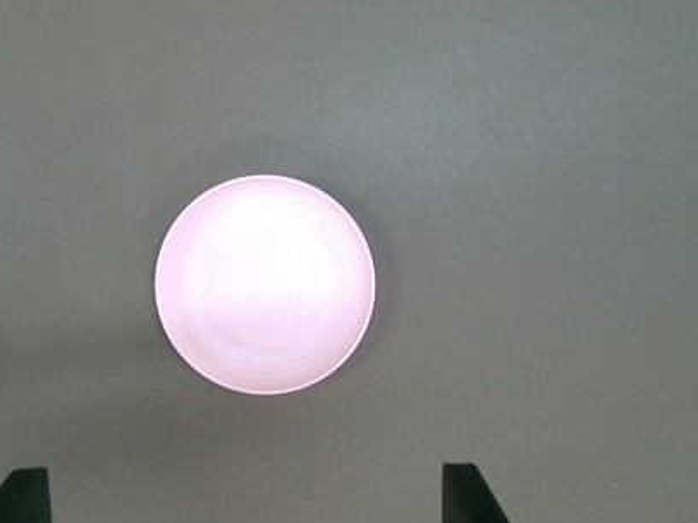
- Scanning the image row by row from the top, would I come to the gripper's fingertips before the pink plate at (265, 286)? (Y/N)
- N
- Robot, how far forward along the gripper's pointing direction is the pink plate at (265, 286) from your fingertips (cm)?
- 44.8cm
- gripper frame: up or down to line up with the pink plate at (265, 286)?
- down
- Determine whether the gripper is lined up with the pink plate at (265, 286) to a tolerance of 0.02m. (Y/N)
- N
